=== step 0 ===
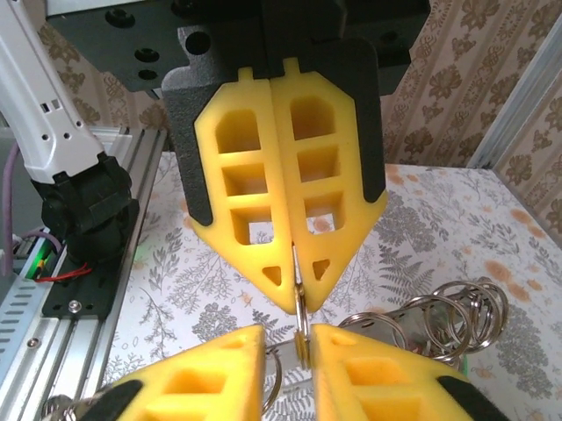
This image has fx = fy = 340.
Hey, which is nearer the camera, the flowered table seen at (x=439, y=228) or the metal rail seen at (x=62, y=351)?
The metal rail.

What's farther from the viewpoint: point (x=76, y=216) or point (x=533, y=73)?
Point (x=533, y=73).

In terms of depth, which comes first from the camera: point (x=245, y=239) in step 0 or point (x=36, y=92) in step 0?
Point (x=245, y=239) in step 0.

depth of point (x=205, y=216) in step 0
~8.8 cm.

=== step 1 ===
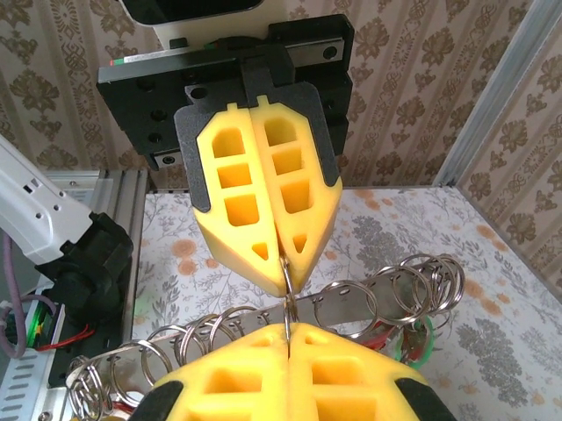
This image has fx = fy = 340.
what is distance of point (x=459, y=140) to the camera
~82.1 cm.

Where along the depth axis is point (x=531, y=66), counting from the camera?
~67.9 cm.

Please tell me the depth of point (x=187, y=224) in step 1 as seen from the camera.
~60.3 cm.

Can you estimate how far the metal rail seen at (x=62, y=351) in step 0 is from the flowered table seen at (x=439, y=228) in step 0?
~57.1 cm.

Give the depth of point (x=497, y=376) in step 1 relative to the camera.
~47.6 cm.

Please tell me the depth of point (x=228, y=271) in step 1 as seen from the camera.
~54.1 cm.

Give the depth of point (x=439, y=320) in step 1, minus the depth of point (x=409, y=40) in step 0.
42.0 cm.

